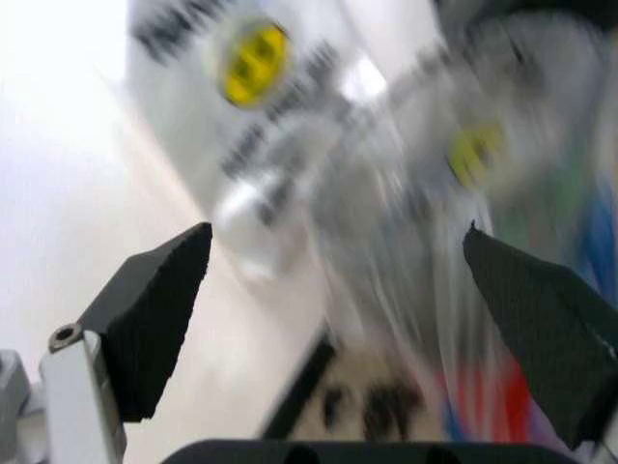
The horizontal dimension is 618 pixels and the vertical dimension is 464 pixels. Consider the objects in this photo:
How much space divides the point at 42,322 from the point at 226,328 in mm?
203

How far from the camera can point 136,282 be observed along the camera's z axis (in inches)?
3.28

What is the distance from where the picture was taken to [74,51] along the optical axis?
0.339 m

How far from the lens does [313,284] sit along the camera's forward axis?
0.529 m

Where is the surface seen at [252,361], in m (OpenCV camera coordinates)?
(-0.082, 0.143, 0.468)

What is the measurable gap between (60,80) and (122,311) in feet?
1.199

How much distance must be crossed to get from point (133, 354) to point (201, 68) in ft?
1.240

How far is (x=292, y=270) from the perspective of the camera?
503mm

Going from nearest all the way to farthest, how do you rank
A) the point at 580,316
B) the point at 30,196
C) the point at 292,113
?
the point at 580,316 < the point at 30,196 < the point at 292,113

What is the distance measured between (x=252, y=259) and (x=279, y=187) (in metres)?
0.086

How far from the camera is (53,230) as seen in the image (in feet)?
1.086

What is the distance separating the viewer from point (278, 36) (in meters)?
0.439

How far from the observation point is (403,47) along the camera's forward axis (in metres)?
0.660

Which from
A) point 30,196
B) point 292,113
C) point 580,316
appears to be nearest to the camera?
point 580,316

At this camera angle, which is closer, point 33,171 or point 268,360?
point 33,171

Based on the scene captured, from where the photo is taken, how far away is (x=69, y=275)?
33.9 centimetres

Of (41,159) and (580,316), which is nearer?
(580,316)

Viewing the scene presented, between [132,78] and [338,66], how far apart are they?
28.6 centimetres

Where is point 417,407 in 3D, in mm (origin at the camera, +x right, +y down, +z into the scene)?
(147, 174, 418)

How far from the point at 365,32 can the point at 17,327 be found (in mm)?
607

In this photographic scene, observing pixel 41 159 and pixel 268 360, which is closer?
pixel 41 159

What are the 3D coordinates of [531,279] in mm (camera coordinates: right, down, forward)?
(64, 10, 89)

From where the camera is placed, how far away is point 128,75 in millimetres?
335
